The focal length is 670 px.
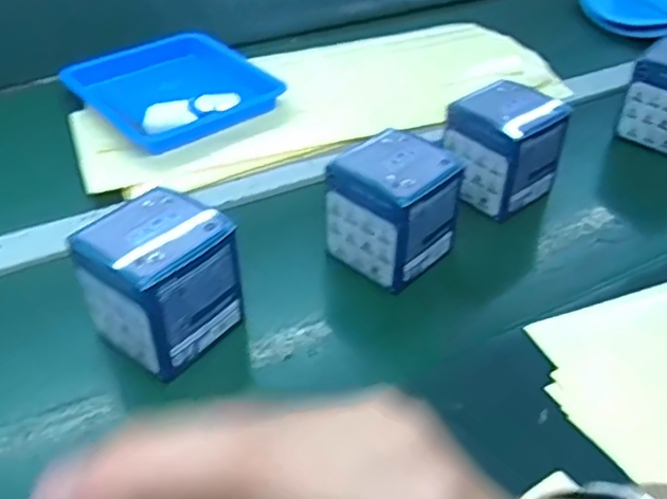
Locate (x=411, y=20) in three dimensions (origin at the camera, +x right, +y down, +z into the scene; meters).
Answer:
(0.130, -0.382, 1.114)

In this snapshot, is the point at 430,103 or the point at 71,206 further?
the point at 430,103

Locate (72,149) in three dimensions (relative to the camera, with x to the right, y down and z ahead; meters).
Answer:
(-0.254, -0.098, 0.668)

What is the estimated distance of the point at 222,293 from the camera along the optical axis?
486 millimetres

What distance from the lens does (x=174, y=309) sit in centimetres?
44.7

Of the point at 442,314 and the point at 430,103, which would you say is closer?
the point at 442,314

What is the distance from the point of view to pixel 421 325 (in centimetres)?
59.6

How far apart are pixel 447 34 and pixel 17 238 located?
559mm

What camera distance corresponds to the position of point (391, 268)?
53.4 cm

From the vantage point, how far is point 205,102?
0.697m

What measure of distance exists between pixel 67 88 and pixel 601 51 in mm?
730

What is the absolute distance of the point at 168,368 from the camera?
47.9 cm

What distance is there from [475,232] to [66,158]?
1.287ft

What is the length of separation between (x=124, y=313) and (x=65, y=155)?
0.261 m

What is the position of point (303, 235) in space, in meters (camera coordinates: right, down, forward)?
(-0.029, -0.014, 0.645)

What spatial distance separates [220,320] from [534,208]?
0.314 m

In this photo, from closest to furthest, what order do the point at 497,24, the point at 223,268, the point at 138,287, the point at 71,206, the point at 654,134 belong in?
the point at 138,287 < the point at 223,268 < the point at 71,206 < the point at 654,134 < the point at 497,24

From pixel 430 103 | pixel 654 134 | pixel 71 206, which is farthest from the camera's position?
pixel 430 103

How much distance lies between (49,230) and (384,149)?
11.55 inches

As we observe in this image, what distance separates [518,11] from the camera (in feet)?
3.315

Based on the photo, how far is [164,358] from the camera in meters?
0.470

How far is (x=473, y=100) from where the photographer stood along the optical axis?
60.0cm
